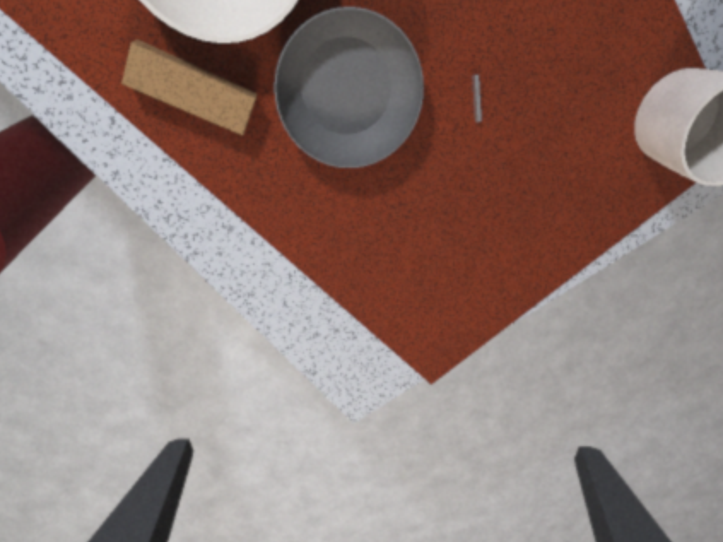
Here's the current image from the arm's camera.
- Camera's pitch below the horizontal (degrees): 62
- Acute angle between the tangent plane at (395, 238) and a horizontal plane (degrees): 0
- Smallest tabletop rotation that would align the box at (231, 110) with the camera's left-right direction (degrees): 25
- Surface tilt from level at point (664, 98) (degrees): 87
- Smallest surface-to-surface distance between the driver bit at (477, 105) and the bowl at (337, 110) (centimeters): 4.8
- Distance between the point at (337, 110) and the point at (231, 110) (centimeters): 8.1
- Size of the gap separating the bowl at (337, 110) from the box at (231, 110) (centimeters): 1.4
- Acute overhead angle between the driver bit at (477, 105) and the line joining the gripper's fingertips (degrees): 80
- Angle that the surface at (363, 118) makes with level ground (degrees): 1
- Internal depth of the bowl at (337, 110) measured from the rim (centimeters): 2.5
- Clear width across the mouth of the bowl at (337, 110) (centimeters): 10.6
